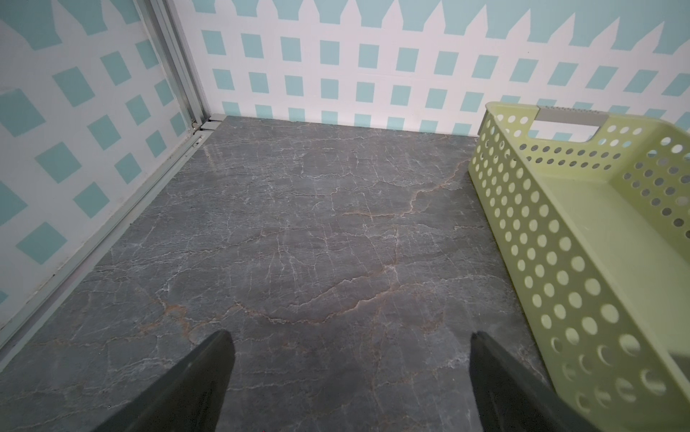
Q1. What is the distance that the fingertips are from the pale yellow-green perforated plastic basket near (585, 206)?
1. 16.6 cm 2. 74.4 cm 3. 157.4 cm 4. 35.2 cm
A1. 4

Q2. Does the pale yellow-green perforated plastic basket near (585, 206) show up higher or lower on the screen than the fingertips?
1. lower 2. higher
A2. 2

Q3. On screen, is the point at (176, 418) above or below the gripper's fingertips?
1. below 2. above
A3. 1

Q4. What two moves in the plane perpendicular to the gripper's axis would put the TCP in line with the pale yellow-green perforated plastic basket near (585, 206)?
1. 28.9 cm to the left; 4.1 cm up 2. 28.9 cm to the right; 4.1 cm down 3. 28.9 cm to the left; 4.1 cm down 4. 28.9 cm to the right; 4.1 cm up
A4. 2

